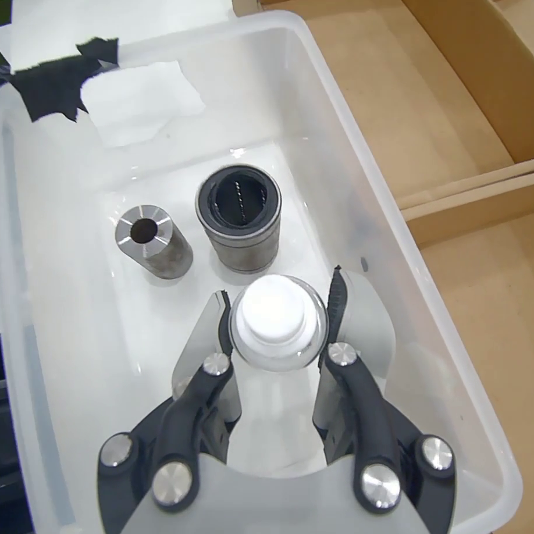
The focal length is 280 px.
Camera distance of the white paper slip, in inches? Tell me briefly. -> The distance from the camera to the white paper slip is 7.4 inches.
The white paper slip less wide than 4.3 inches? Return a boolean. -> true
